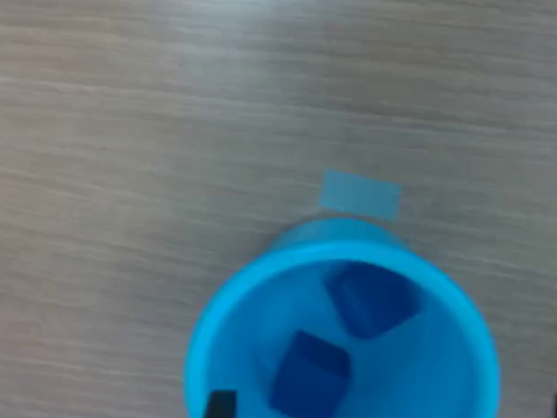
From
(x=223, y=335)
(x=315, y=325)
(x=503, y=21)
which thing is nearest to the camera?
(x=223, y=335)

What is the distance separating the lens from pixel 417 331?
0.229m

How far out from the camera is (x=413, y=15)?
0.223m

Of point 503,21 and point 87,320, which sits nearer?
point 503,21

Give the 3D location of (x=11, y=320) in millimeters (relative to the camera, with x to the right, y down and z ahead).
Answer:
(-128, 54, 267)

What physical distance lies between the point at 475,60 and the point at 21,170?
20.1 centimetres

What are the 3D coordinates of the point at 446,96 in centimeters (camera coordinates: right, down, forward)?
(6.9, -4.6, 22.8)

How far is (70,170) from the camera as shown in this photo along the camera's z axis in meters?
0.249

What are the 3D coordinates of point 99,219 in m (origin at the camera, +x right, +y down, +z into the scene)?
(-0.081, 0.005, 0.253)

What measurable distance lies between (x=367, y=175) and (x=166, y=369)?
0.433 feet

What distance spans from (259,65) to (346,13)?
4.1 centimetres

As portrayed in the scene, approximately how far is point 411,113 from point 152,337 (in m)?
0.156

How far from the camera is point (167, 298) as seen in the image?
0.845ft

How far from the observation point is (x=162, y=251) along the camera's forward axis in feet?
0.830

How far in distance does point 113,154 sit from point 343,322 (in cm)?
12.5

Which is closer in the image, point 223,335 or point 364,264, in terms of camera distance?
point 223,335

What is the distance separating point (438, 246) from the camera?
0.790 feet

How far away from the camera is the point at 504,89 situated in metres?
0.225

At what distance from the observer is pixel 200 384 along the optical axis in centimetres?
18.4

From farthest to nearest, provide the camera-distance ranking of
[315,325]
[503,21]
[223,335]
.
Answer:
[315,325] → [503,21] → [223,335]

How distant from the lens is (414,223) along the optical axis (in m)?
0.240

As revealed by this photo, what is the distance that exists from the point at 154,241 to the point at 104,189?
3.2cm
